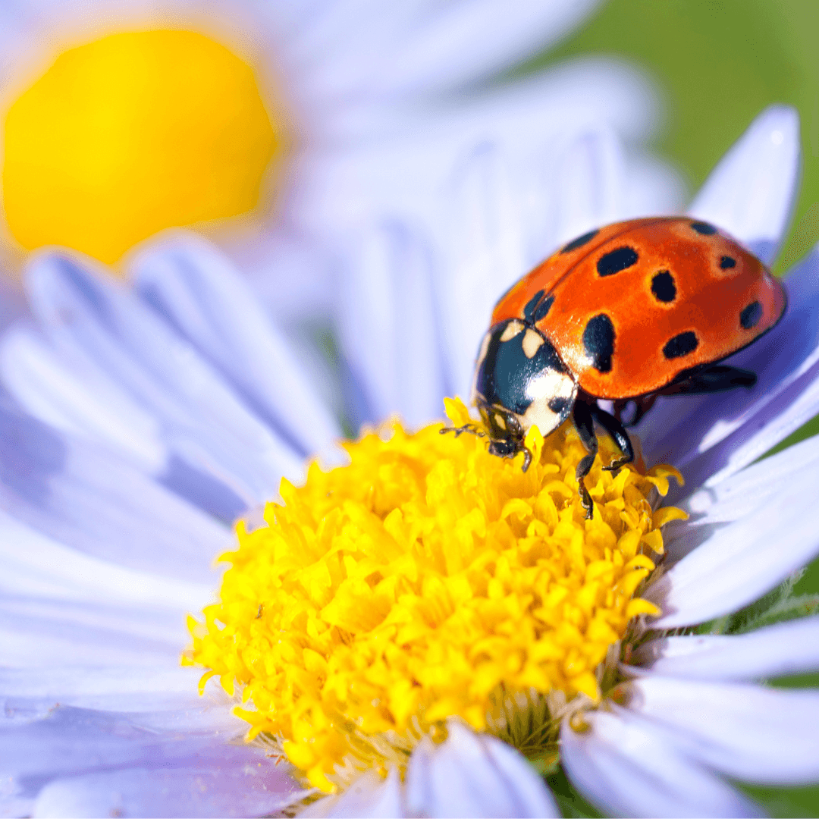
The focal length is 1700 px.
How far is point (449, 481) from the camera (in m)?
0.04
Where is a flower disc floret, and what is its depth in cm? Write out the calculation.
Location: (425, 593)
Edges: (204, 679), (675, 474)
Apparent size = sqrt((675 - 204)^2 + (679 - 474)^2) = 514 px
Actual size: about 1.1 cm
Distance from the camera = focal length * actual size / apparent size = 1700 * 1.1 / 514 = 3.6 cm
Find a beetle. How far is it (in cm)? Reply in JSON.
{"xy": [621, 333], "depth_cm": 3.8}
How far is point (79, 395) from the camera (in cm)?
4.8
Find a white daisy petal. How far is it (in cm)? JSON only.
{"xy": [161, 376], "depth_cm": 4.8}
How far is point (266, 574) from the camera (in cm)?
4.0
